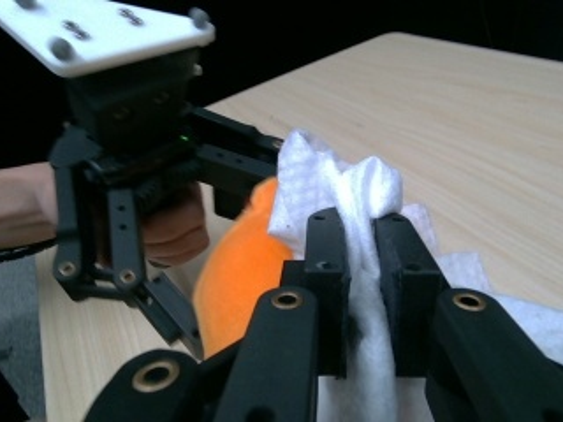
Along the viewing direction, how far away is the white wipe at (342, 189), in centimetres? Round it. About 12 cm.
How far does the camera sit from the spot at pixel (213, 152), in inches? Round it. 8 in from the camera.
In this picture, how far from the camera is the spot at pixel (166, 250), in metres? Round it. Around 0.23 m.
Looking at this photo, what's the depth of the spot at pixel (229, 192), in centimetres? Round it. About 21 cm from the camera.
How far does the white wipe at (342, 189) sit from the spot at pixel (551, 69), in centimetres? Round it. Somewhere around 46 cm.
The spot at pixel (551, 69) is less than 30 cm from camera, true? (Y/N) N
